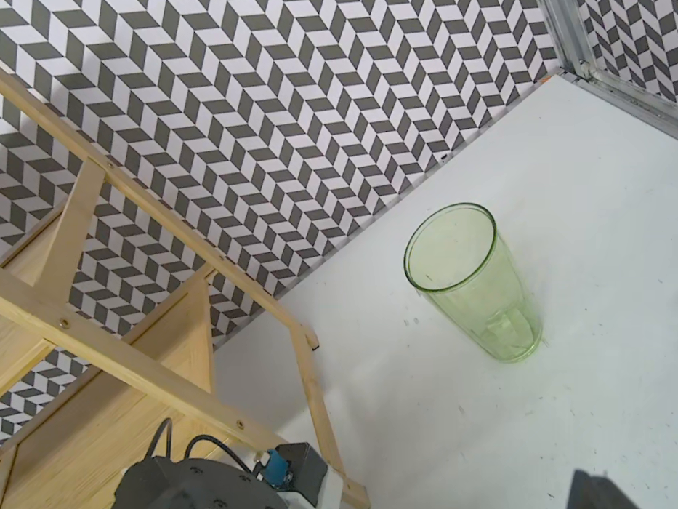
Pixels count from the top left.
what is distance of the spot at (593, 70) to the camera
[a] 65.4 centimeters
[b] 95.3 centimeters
[a] 65.4 centimeters
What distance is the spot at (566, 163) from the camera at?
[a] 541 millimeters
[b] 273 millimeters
[a] 541 millimeters
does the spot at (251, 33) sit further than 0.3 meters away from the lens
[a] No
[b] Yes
[b] Yes
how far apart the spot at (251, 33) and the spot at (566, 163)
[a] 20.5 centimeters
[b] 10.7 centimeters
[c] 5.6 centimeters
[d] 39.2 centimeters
[d] 39.2 centimeters
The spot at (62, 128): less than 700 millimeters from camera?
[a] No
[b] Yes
[b] Yes
